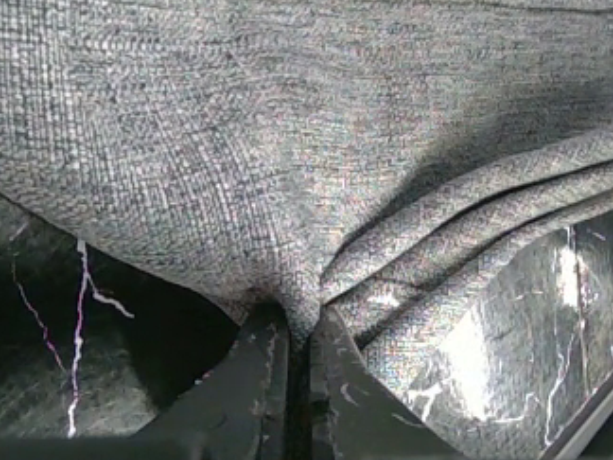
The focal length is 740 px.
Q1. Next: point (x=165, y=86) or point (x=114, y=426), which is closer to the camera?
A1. point (x=165, y=86)

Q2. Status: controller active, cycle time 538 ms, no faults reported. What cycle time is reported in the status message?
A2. 538 ms

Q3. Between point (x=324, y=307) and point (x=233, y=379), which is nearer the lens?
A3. point (x=233, y=379)

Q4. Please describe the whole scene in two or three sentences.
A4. A grey woven fabric fills the upper part of the view and bunches into folds toward the right. The dark jaws of a gripper reach up from the bottom edge and meet the gathered cloth. Beneath it is a dark, shiny surface with pale, branching veins and bright reflections.

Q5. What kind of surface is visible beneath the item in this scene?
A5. It is a dark, glossy, marble-like surface with pale veins.

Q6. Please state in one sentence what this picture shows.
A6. The picture shows a grey woven cloth, gathered into folds at the tips of a dark gripper, above a dark surface with pale veins.

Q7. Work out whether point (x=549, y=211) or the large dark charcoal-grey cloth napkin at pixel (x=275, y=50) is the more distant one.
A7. point (x=549, y=211)

